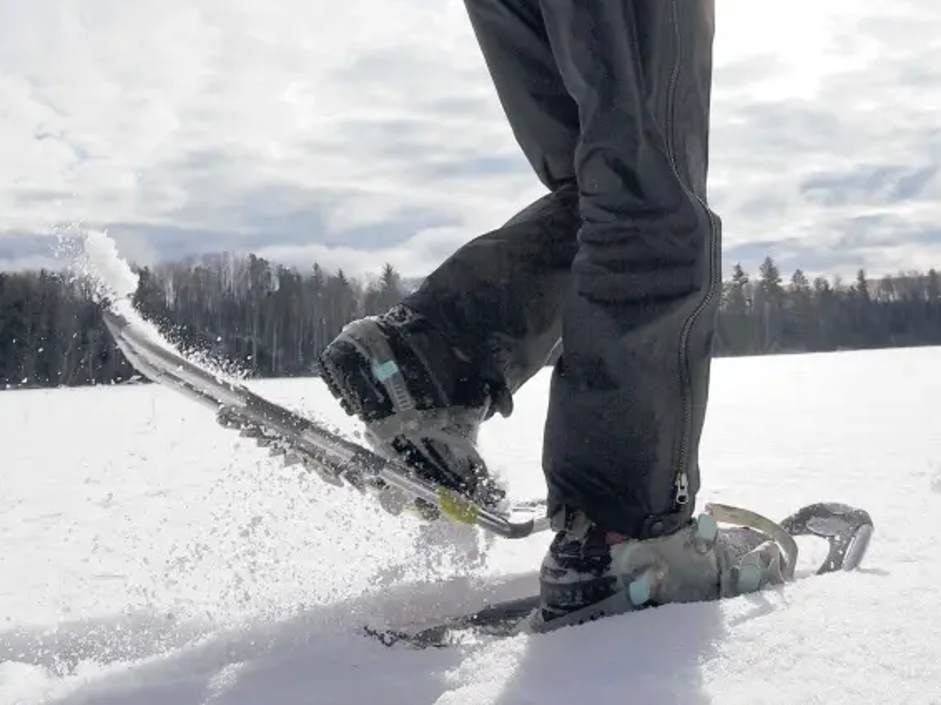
Actual length of the snowshoe deck at (519, 612), please. Round it. Don't use digits.
Answer:
two feet
How far is the snowshoe deck at (519, 612) from where the picture was taken? Round it. Don't use digits.
Answer:
four feet
